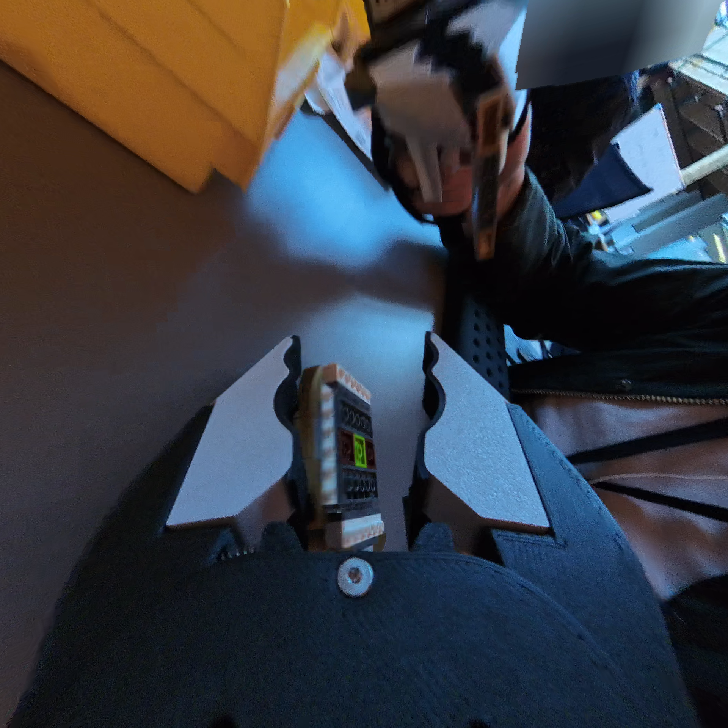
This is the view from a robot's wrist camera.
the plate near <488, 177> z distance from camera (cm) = 11.2
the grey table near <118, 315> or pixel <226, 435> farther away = grey table near <118, 315>
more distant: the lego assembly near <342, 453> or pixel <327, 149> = pixel <327, 149>
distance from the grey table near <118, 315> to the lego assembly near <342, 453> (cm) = 10.7
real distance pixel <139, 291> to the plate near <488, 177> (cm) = 14.9
